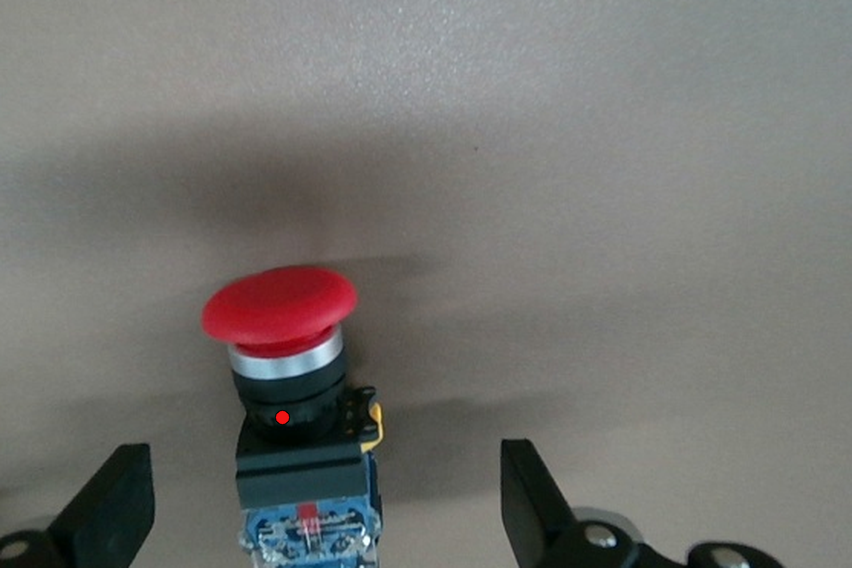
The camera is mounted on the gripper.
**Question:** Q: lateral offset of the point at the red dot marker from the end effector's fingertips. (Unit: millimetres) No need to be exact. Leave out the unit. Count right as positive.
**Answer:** -11

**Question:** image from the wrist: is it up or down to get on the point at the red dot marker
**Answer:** up

